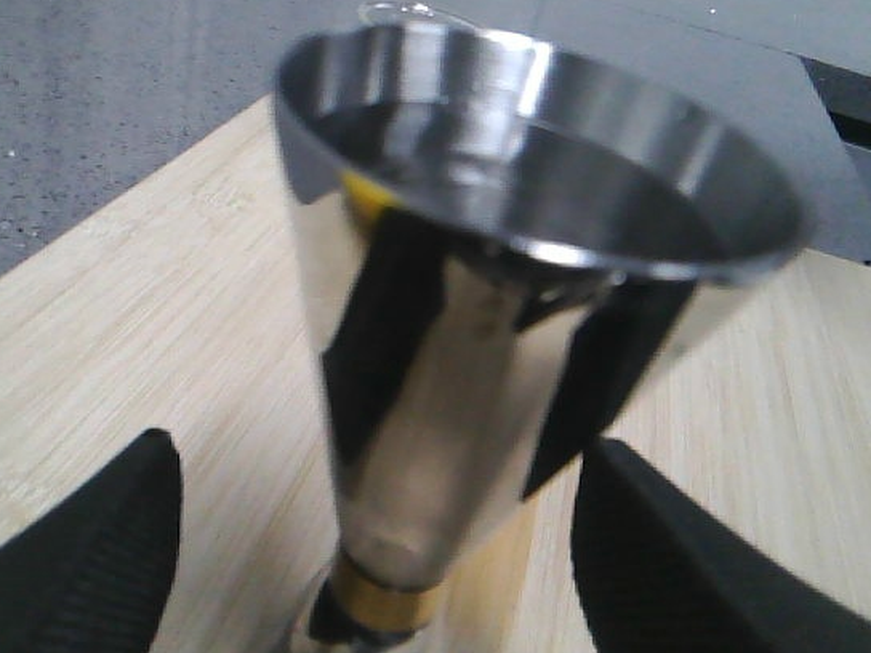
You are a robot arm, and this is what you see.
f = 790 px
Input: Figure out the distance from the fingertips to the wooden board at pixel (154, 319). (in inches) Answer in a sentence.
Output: From the end effector fingertips to the wooden board at pixel (154, 319) it is 4.6 inches.
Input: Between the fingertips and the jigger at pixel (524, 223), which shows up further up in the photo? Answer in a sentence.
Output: The jigger at pixel (524, 223) is further up in the photo.
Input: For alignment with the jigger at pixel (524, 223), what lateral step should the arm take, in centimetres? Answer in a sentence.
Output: Lining my fingers up with the jigger at pixel (524, 223) takes a sideways move of 1.6 centimetres right.
